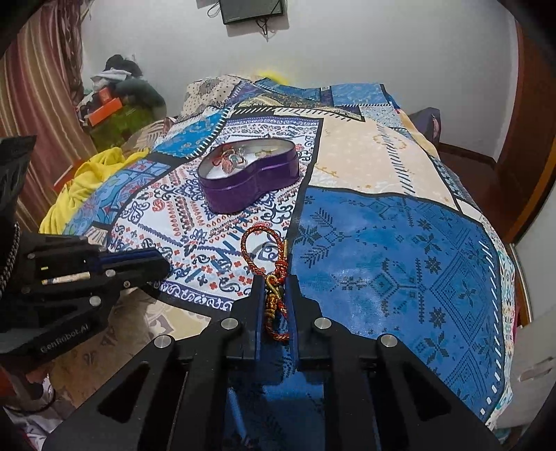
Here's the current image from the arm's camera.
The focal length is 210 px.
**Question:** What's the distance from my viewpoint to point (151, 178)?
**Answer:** 8.7 in

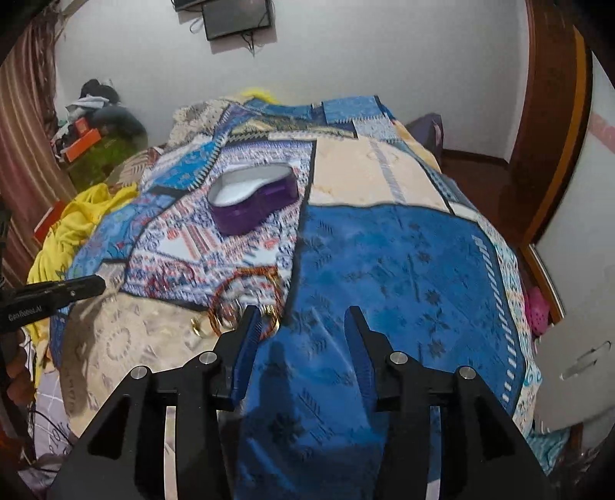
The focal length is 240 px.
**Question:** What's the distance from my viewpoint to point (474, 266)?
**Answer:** 6.7 in

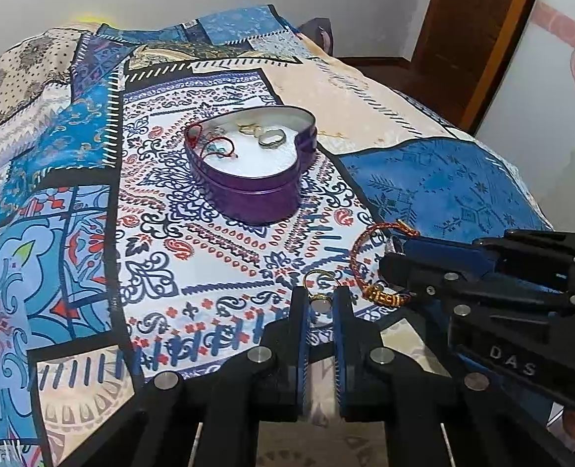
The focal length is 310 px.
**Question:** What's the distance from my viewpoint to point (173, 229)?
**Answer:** 6.7 in

